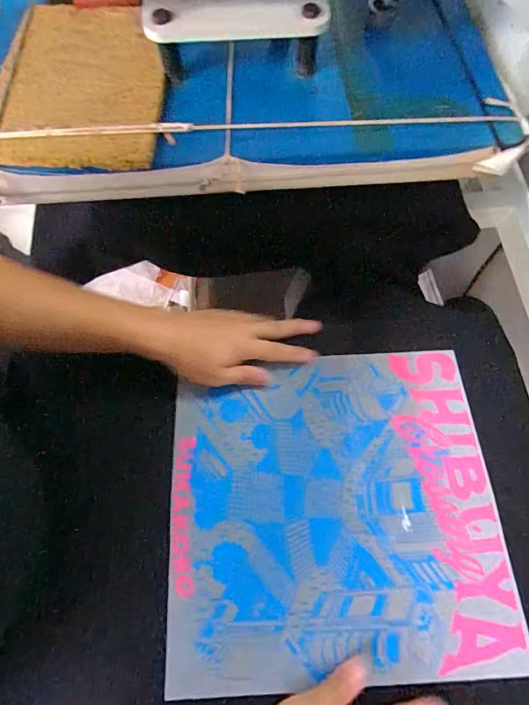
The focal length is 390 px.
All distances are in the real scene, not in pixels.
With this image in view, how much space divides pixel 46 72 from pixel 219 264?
0.306m

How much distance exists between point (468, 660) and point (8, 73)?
2.421 ft

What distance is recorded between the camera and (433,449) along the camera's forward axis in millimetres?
425

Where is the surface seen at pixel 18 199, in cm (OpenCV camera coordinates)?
(-26.8, -16.9, 41.7)

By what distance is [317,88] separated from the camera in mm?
435

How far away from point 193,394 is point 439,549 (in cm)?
28.4

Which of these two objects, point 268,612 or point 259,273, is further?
point 259,273

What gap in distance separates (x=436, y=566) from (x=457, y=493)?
2.74 inches

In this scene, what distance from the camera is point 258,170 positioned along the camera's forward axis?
40.2 cm

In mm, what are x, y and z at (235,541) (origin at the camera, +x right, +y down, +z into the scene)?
(-27, 175, 396)

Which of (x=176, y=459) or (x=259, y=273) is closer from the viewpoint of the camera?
(x=176, y=459)

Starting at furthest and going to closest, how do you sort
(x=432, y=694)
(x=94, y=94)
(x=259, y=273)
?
(x=259, y=273), (x=94, y=94), (x=432, y=694)

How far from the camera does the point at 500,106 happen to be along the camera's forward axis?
0.417m

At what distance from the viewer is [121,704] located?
1.234 feet

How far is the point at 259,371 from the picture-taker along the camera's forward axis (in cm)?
43.8

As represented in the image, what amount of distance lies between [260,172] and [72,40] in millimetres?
287

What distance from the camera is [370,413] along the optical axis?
1.442 feet

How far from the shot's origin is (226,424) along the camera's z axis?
16.87 inches

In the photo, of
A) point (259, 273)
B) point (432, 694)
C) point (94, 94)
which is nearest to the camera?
point (432, 694)

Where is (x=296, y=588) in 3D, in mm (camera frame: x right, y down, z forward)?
(30, 212, 388)

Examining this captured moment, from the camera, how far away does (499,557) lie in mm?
400

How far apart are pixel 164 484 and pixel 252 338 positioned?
17.2 centimetres
